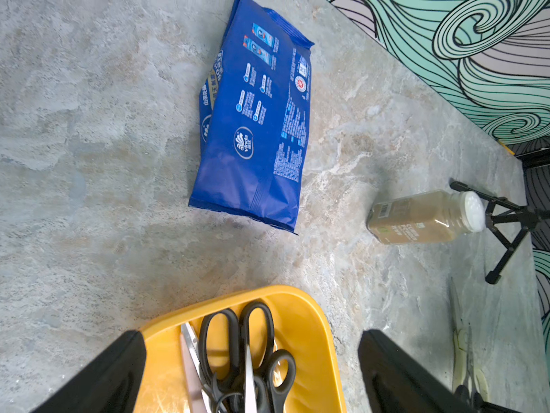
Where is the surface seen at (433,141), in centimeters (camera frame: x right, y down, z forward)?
(29.0, -11.1, 46.4)

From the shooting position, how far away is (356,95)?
14.30 inches

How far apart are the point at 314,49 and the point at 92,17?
259 millimetres

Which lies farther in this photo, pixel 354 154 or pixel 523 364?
pixel 523 364

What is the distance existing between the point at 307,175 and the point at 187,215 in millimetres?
150

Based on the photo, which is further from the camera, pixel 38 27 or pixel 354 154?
pixel 354 154

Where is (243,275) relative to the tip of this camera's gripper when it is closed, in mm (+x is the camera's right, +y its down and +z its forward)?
(-23, 11, 129)

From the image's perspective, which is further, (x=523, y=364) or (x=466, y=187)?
(x=523, y=364)

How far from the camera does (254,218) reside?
21.6 centimetres

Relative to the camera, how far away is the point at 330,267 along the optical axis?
283 millimetres

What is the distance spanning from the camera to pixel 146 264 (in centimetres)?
18.0

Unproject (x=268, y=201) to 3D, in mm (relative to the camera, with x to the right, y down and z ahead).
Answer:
(-8, -4, 228)

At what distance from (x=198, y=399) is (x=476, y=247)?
542mm

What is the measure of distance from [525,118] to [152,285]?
83.5cm

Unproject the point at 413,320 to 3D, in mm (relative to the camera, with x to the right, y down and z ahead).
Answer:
(194, 152, 347)

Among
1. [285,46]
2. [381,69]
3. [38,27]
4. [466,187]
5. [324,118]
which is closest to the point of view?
[38,27]

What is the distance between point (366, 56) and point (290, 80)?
21.3 centimetres

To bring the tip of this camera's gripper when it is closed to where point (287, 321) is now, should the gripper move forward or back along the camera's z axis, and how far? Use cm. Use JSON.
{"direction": "forward", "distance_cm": 12.2}

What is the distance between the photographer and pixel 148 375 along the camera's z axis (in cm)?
16.6

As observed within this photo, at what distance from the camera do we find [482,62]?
1.596ft

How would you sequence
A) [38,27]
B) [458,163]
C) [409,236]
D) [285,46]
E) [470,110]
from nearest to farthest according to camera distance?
[38,27], [285,46], [409,236], [458,163], [470,110]

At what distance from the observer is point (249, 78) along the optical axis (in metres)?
0.216

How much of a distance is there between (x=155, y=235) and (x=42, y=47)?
0.163 metres

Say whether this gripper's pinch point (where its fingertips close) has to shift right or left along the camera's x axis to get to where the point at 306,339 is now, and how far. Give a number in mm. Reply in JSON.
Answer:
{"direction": "right", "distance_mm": 36}

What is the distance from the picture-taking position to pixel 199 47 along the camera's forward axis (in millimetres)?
238

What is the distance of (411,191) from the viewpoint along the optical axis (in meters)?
0.398

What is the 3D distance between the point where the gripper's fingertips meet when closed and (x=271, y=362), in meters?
0.128
